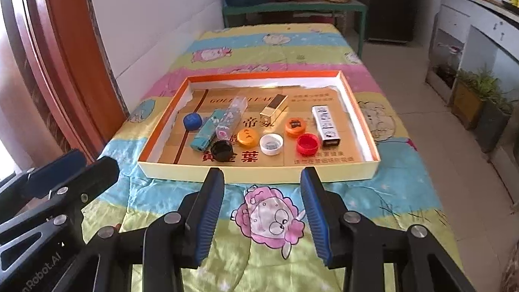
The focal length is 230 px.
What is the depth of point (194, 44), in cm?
71.1
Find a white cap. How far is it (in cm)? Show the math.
Pixel: (271, 144)
Opposite edges: (259, 144), (283, 144)
Span in the image = 283 - 259 = 24 px
Actual span ≈ 3.2 cm
Depth = focal length × actual span / span in the image = 230 × 3.2 / 24 = 30.7 cm
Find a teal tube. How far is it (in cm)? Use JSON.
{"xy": [206, 131], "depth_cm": 32.6}
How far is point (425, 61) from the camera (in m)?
1.72
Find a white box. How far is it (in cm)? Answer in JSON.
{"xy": [326, 126], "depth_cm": 31.7}
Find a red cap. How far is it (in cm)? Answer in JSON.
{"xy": [308, 143], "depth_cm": 30.8}
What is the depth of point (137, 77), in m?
0.45
